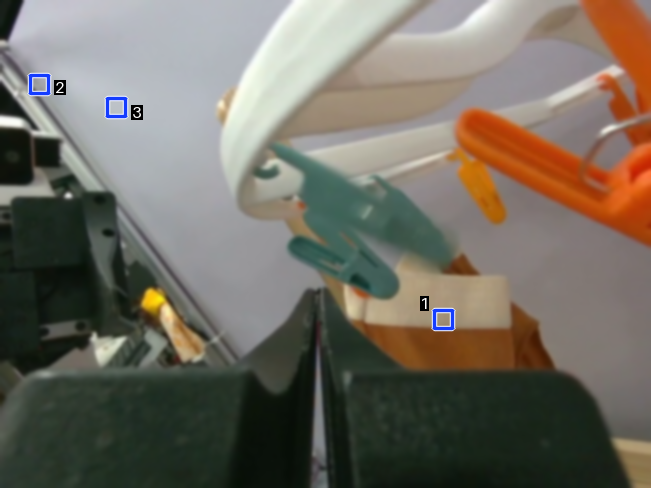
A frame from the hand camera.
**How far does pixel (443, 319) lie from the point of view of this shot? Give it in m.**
0.253

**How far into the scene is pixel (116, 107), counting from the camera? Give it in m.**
0.627

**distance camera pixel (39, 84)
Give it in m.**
0.681

